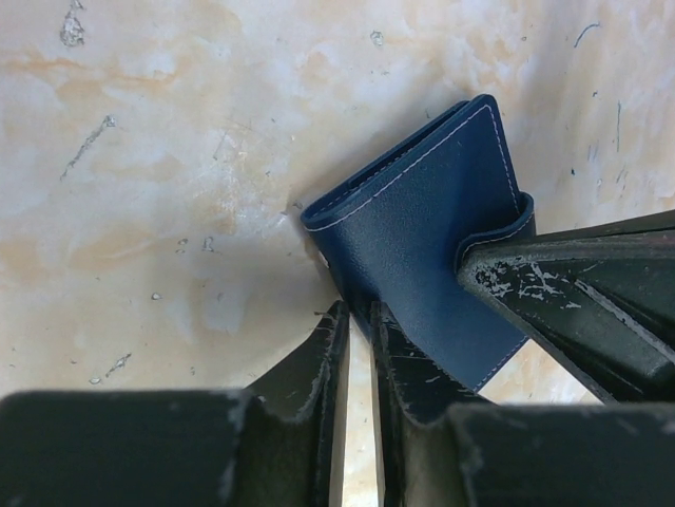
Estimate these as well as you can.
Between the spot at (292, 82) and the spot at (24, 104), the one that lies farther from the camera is the spot at (292, 82).
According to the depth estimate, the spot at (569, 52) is 18.3cm from the camera.
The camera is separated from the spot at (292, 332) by 14.8cm.
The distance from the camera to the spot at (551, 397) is 25.2cm.
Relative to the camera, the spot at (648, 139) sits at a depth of 23.5cm.
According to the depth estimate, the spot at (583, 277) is 13.2cm from the camera.
